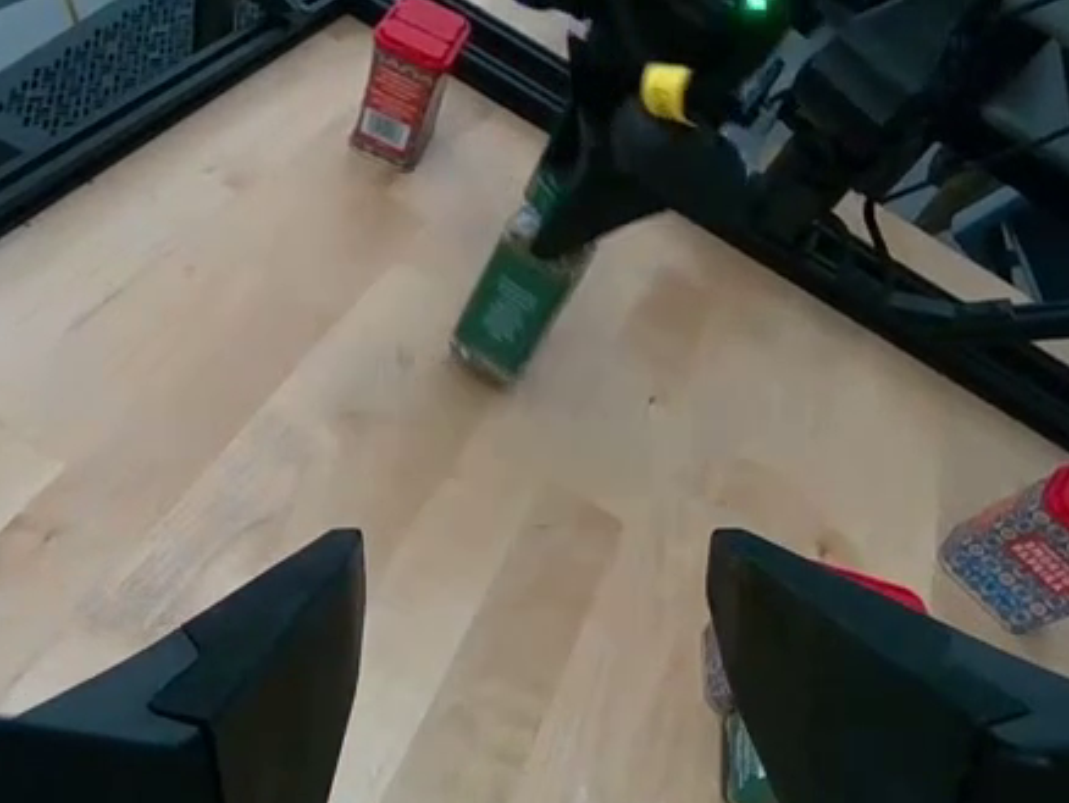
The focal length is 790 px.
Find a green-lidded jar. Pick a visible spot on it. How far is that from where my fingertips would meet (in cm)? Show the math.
Where the fingertips would meet: pixel (533, 575), depth ≈ 11.0 cm
Green-lidded jar: pixel (528, 284), depth ≈ 38.6 cm
Forward = object depth − fingertip depth = 38.6 − 11.0 = 27.6 cm
Right of the fingertips ≈ 2.3 cm
Down from the fingertips ≈ -9.4 cm
Total distance = √(forward² + right² + down²) = √(27.6² + 2.3² + (-9.4)²) = 29.2 cm
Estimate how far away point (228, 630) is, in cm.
7.3
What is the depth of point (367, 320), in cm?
43.9
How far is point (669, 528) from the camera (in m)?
0.43
